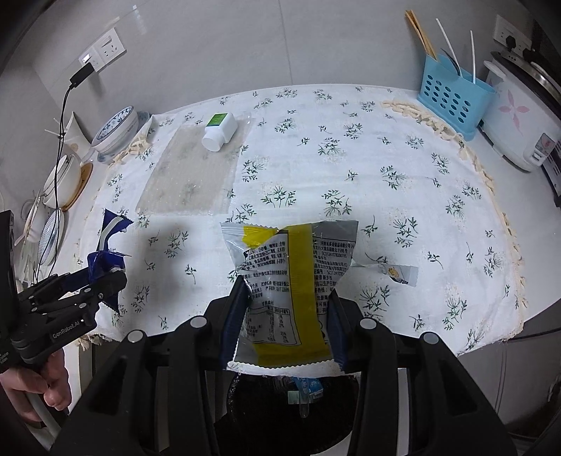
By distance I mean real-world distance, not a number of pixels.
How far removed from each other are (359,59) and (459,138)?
0.27 meters

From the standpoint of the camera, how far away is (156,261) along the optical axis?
28.3 cm

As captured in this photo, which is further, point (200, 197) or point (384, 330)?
point (200, 197)

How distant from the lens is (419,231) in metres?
0.24

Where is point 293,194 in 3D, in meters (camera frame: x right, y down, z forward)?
(0.018, -0.045, 0.292)

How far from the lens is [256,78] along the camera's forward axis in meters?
0.42

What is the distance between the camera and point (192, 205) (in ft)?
1.03

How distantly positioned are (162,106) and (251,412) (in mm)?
816

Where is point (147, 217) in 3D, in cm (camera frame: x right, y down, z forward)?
(-22.9, -1.8, 32.3)

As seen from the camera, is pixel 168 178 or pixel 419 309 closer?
pixel 419 309

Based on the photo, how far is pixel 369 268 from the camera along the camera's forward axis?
9.16 inches

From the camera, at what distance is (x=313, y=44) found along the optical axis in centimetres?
33.4

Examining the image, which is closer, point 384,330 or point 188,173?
point 384,330

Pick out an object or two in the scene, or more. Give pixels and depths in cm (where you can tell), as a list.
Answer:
- dark trash bag [291, 397]: 49.7 cm
- white bottle [220, 130]: 32.9 cm
- yellow wrapper [291, 281]: 10.3 cm
- rice cooker [520, 115]

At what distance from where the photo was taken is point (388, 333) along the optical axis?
6.6 centimetres

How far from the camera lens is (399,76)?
0.36 meters

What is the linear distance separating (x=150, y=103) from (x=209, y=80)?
0.20 meters

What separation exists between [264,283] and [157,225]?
280 millimetres
